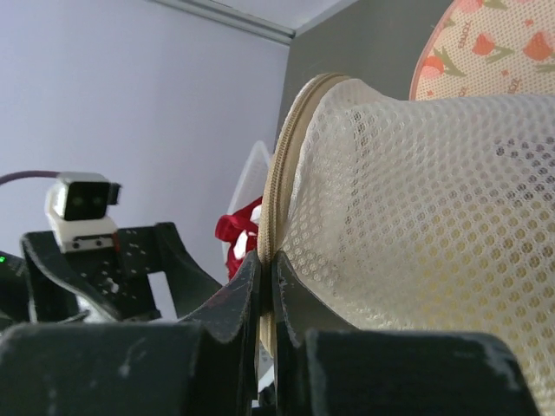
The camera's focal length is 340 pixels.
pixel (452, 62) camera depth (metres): 0.327
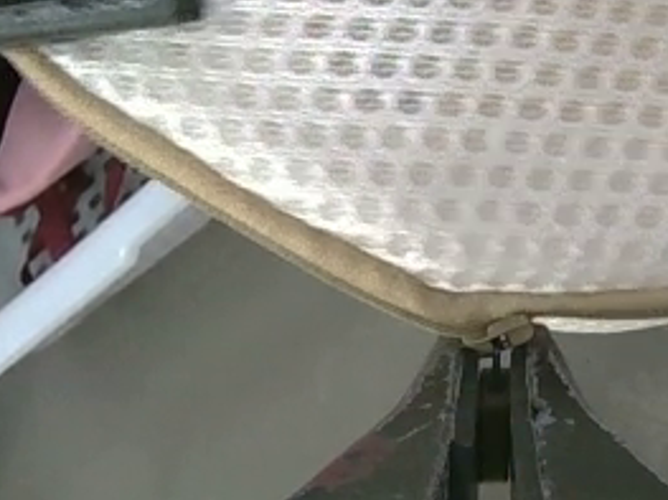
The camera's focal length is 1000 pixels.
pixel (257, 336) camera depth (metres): 0.424
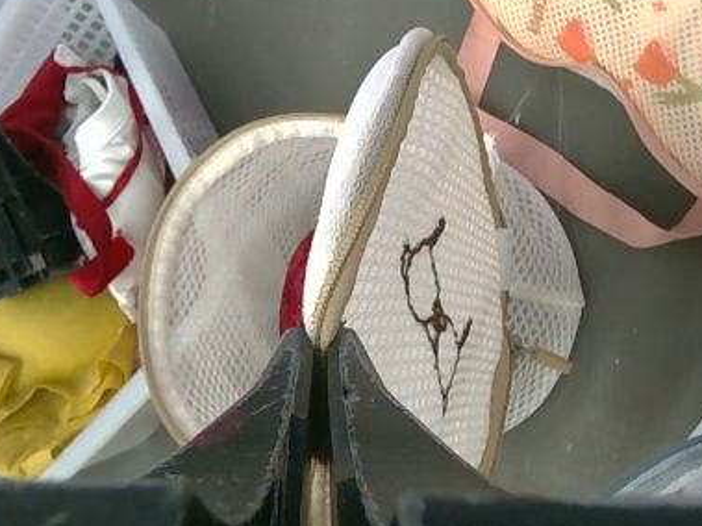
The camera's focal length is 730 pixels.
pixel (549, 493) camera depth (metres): 0.353
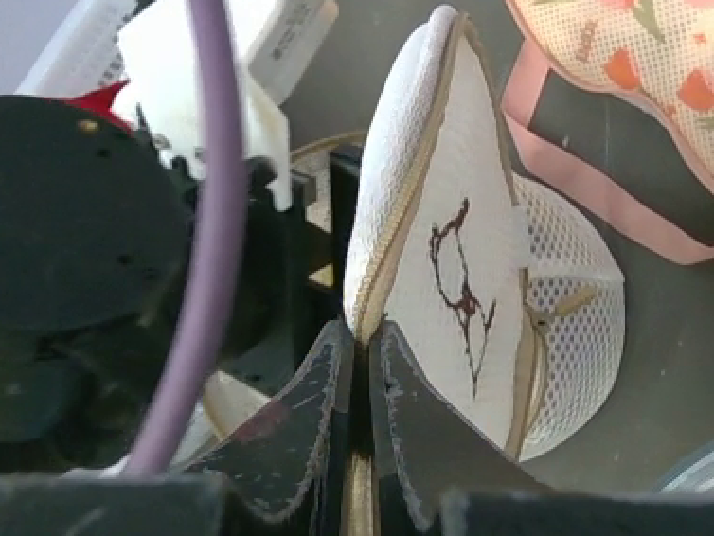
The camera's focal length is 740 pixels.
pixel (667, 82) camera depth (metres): 0.359
